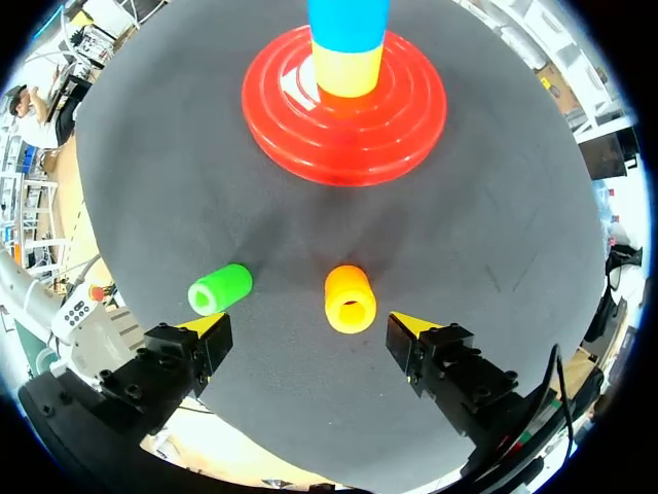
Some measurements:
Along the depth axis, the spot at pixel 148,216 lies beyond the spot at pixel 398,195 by 1 inch.
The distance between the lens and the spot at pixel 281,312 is 7 inches.
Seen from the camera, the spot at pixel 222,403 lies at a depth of 7 inches.
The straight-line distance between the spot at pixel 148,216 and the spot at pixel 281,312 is 7 inches.
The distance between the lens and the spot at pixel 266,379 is 7 inches.
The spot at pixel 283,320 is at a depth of 7 inches.
